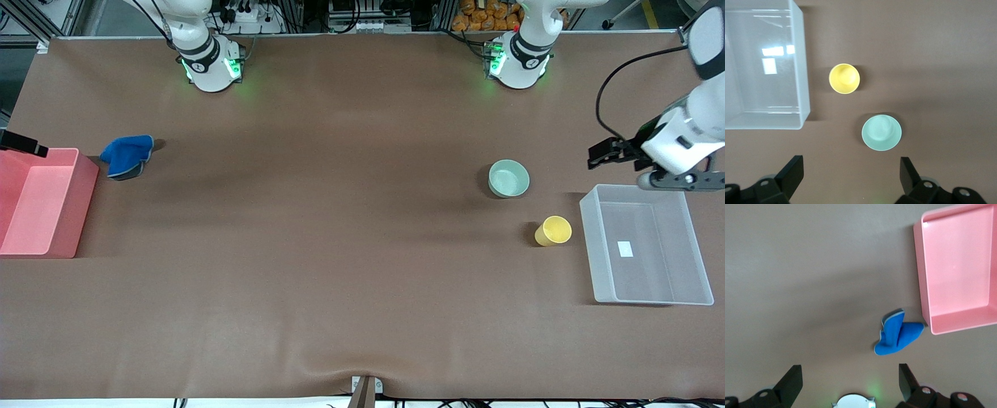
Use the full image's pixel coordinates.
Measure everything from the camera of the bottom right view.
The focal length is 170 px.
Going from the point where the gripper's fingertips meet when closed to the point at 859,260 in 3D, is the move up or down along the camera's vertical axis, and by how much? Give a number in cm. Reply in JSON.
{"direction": "up", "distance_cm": 20.1}

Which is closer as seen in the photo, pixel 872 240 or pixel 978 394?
pixel 872 240

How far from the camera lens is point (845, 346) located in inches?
24.00

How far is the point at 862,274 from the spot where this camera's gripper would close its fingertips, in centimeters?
39.2

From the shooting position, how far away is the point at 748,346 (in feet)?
2.010

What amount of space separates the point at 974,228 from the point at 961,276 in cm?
14.0

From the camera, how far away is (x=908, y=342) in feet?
1.700

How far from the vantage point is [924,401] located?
93mm

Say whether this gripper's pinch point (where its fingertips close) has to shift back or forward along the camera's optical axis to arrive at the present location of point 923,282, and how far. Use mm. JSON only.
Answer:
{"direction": "forward", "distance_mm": 303}

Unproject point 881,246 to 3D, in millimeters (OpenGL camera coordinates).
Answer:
(59, 180, -493)

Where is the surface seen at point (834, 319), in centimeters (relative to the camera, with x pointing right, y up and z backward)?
(-9.4, -4.4, -57.3)

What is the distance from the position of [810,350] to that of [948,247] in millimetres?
579

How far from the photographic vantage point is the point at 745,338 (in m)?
0.601

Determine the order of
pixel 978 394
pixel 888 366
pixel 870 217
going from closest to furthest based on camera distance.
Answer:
pixel 870 217
pixel 888 366
pixel 978 394

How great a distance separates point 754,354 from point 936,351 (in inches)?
27.24

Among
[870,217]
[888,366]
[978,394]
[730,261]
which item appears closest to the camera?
[870,217]

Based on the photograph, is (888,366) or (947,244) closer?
(947,244)

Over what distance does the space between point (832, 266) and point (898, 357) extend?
411mm

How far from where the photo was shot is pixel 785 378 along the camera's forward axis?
0.122 meters

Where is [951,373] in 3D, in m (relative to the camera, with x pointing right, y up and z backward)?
(0.355, -0.265, -0.648)

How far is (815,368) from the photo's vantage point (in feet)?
2.113

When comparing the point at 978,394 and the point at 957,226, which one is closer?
the point at 957,226

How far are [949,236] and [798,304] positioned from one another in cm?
51.6

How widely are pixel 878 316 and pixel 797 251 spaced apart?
1.098ft

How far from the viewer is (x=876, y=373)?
0.650 metres

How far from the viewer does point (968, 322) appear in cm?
48.6

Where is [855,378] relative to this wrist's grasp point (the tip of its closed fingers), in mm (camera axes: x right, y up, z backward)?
(-18, -231, -495)
